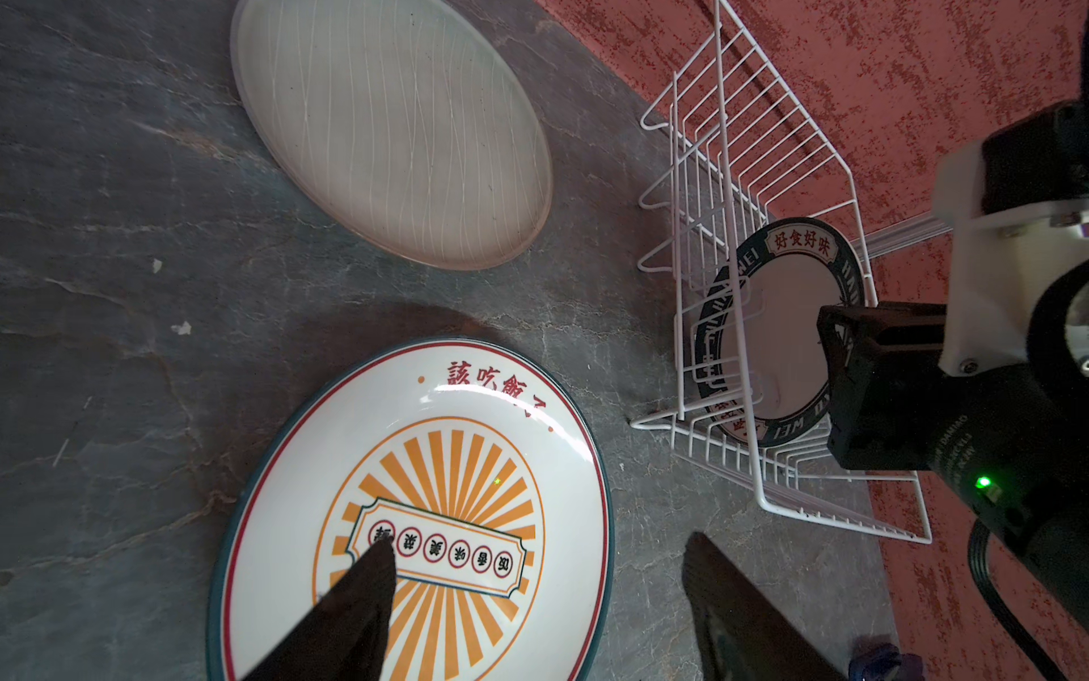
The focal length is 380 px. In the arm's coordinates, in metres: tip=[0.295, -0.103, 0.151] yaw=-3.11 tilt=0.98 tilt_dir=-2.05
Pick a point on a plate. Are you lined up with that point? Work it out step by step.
Plate: pixel (440, 450)
Going straight down, the gripper lands at: (391, 519)
Offset right in the image ≈ 0.022 m
Offset up in the image ≈ 0.032 m
Image right, in the arm's axes = (cos(yaw), sin(yaw)) = (cos(-3.11), sin(-3.11)) = (-1.000, -0.032)
Image up, in the arm's axes = (-sin(yaw), cos(yaw)) = (0.032, -1.000)
Move = offset right · image right + offset up · image up = 0.022 · (-1.000, -0.032) + 0.032 · (0.032, -1.000) = (-0.021, -0.033) m
Goal = tip + move = (0.295, -0.103) + (-0.021, -0.033) = (0.274, -0.136) m
Length of the move = √((-0.021)² + (-0.033)²) = 0.039 m
Lined up (within 0.02 m)? 0.039 ≥ 0.02, so no
